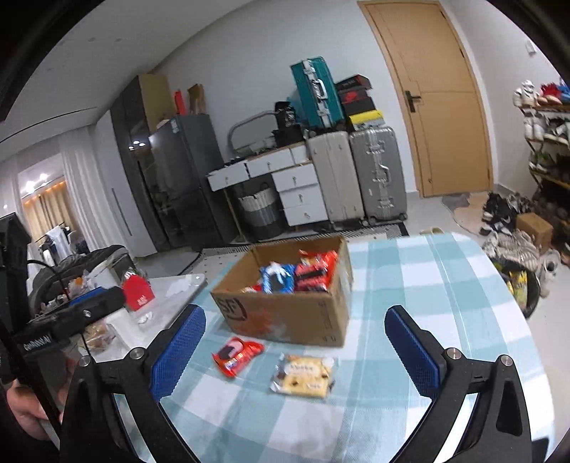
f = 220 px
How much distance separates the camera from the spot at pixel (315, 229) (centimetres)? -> 200.0 centimetres or so.
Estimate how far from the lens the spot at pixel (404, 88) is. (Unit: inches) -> Estimated at 58.9 inches.
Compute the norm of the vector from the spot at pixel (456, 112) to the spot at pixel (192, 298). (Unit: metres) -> Around 2.600 metres, point to point.
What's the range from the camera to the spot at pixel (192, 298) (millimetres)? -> Estimated at 777 millimetres.
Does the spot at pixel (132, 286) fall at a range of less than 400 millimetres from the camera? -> no
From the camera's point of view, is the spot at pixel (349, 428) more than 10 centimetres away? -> yes
